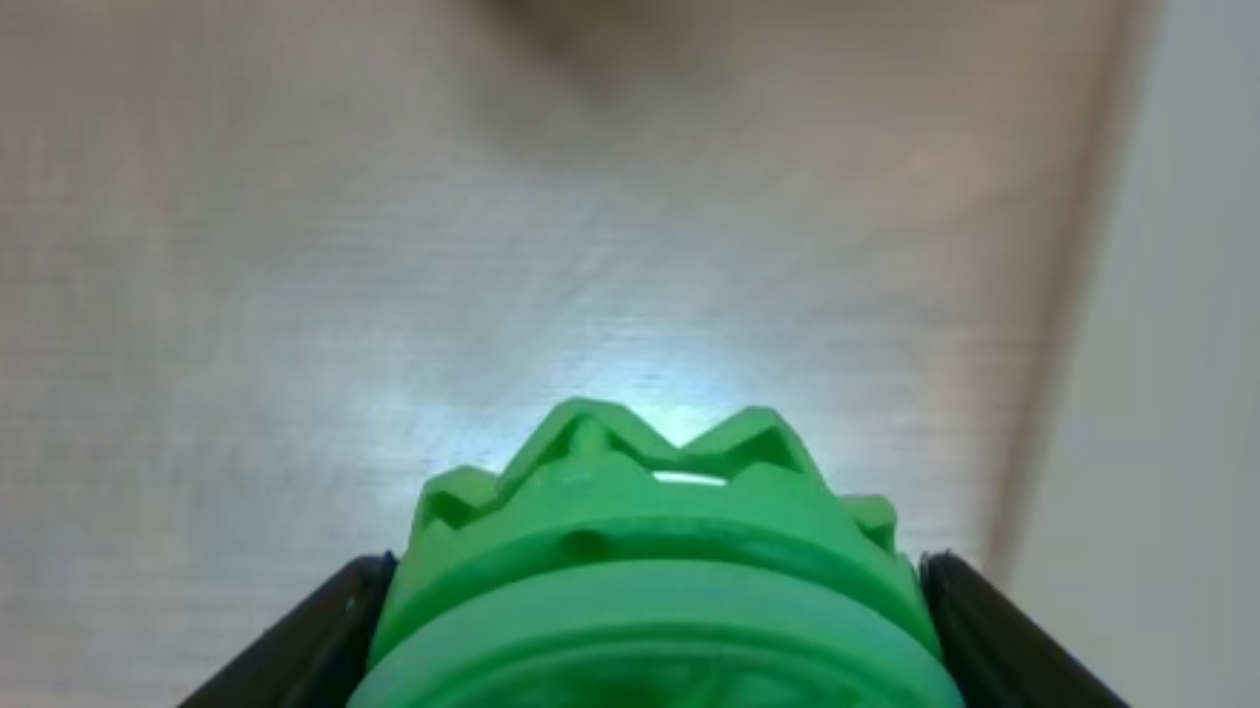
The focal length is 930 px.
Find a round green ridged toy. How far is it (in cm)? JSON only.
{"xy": [661, 635], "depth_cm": 6.6}
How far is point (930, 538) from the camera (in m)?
0.212
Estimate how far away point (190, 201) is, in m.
0.182
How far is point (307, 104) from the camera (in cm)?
17.9
